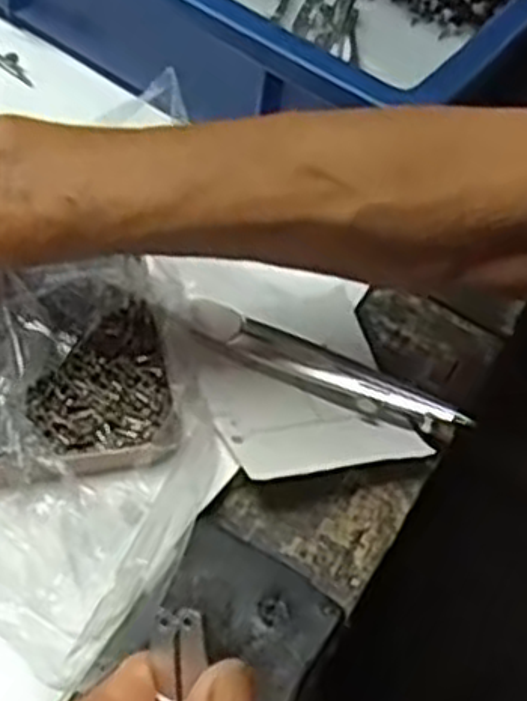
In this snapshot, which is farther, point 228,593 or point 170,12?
point 170,12

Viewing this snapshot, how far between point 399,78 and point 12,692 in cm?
33.8

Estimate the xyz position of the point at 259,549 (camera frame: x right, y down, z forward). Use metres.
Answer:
(-0.001, 0.064, 0.329)

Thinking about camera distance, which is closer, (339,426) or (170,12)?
(339,426)

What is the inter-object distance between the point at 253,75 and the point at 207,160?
0.339 feet

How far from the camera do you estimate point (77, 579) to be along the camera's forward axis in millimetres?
302

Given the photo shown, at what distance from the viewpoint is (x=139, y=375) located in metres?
0.364

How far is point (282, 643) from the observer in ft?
1.022

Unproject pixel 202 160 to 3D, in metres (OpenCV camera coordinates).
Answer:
(-0.019, -0.059, 0.306)

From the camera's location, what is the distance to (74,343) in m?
0.364

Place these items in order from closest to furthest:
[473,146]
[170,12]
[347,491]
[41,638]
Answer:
[41,638], [473,146], [347,491], [170,12]

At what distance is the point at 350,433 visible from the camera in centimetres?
36.5

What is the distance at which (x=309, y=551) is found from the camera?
343mm

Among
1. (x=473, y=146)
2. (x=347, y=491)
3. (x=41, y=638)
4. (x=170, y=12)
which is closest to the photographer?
(x=41, y=638)

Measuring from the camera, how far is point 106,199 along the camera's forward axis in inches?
11.98

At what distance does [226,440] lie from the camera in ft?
1.158

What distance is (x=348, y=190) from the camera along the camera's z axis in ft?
0.989

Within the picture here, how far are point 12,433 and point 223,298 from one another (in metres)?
0.104

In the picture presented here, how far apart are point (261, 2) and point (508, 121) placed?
9.42 inches

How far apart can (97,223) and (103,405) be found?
0.259 feet

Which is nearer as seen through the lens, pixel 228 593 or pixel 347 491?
pixel 228 593

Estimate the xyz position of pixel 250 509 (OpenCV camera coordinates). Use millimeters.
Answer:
(-5, 54, 350)
